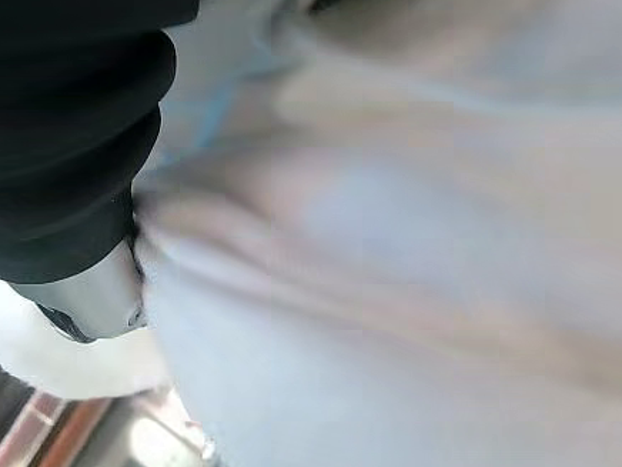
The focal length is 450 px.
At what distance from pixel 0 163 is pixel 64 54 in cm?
1.6

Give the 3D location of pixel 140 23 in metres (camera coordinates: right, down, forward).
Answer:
(-0.021, -0.026, 0.054)

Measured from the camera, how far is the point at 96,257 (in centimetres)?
8.0

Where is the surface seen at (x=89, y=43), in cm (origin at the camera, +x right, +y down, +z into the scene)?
(-2.6, -2.2, 5.0)

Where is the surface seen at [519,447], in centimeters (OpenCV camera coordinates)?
(4.5, 4.7, 10.5)

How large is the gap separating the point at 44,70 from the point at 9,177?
0.014 meters

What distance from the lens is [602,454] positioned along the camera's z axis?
104 mm

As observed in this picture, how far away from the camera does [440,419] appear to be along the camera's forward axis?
105 mm

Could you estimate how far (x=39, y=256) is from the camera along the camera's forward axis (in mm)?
69

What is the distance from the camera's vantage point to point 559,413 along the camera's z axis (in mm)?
107

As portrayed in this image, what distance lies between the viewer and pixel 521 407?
0.352ft

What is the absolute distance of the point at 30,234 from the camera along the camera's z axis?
5.7 cm

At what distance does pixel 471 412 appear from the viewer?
10.6cm

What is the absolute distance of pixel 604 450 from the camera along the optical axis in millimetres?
104
